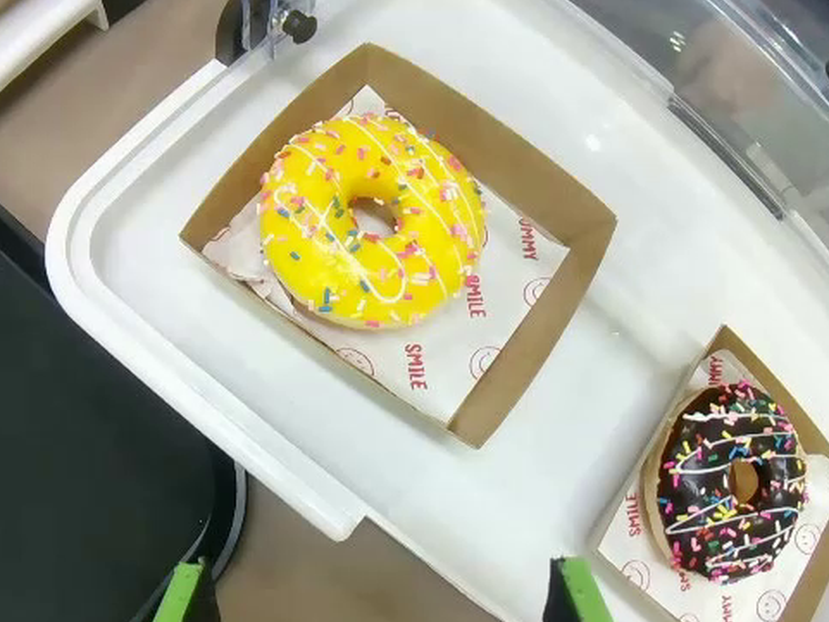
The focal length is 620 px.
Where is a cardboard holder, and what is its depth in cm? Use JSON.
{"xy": [547, 195], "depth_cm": 26.6}
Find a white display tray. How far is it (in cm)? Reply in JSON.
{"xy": [698, 257], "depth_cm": 29.7}
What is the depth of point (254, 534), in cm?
24.6
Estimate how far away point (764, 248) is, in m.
0.308
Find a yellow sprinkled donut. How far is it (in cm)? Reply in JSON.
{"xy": [362, 281], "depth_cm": 22.9}
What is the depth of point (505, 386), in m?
0.245
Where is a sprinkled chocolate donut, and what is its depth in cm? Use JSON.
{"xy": [726, 479], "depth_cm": 23.7}
